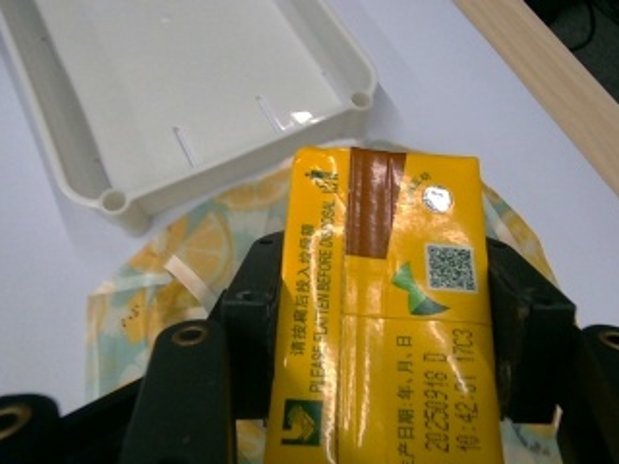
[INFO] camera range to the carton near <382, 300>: 80 mm.
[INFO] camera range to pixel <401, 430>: 70 mm.
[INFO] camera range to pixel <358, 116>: 283 mm.
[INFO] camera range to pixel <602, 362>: 58 mm.
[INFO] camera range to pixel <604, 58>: 1359 mm.
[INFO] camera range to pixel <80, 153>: 281 mm.
